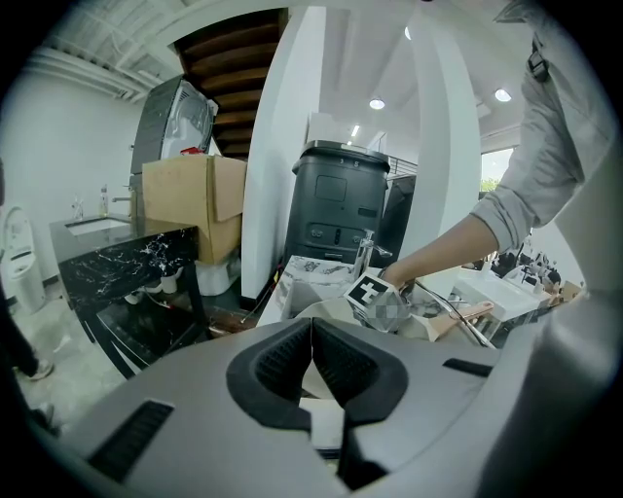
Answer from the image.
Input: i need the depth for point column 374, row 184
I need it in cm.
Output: About 77.0 cm.
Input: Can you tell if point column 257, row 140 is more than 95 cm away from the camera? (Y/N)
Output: N.
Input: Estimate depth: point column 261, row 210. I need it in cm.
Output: About 74.4 cm.
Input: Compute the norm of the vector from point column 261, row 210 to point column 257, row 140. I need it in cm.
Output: About 36.9 cm.
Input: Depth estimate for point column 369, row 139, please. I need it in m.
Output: About 4.238 m.
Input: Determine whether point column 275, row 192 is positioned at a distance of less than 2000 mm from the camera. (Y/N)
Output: Y.
